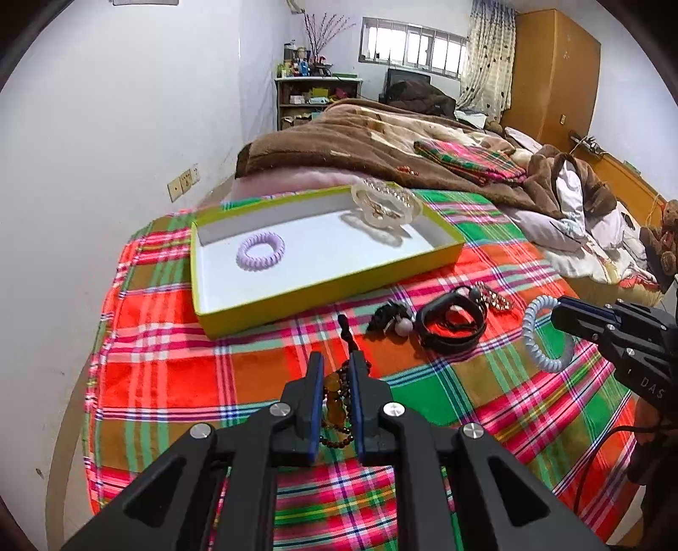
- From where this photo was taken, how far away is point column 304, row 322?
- 0.216 meters
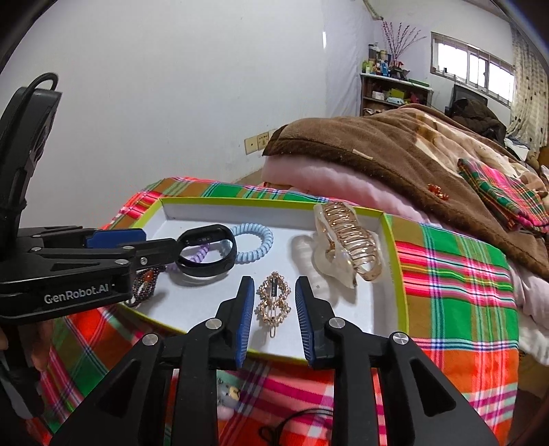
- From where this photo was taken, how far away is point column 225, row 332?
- 0.071 meters
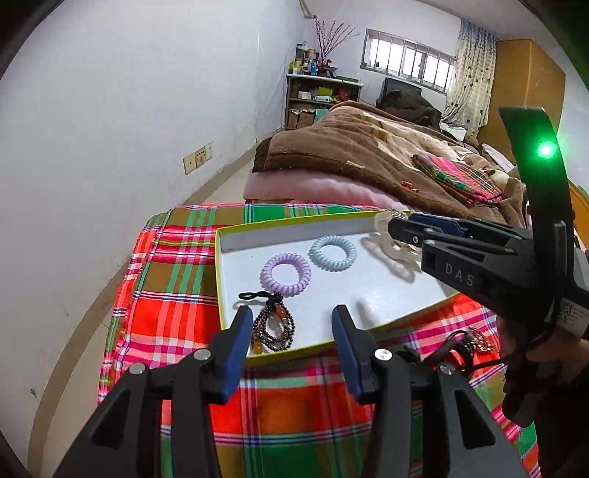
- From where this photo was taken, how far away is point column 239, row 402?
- 0.150 meters
